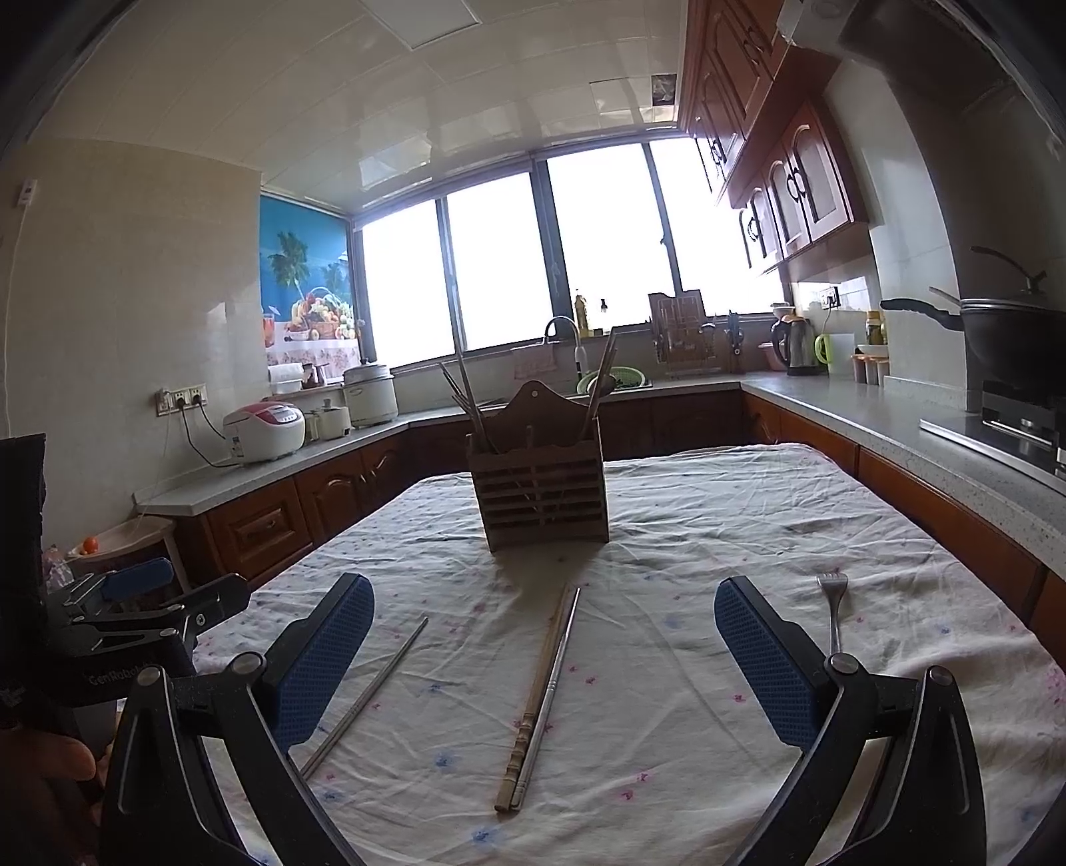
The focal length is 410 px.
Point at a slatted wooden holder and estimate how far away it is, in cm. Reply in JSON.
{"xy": [538, 494], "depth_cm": 45.3}
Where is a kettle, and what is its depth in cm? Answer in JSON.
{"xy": [790, 335], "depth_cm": 136.8}
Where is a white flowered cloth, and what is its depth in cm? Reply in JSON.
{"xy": [660, 762], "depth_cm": 16.6}
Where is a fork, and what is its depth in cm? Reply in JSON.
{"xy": [834, 584], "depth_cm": 25.6}
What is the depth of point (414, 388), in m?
2.407
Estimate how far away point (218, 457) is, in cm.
129.5
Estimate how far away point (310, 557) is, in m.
0.508
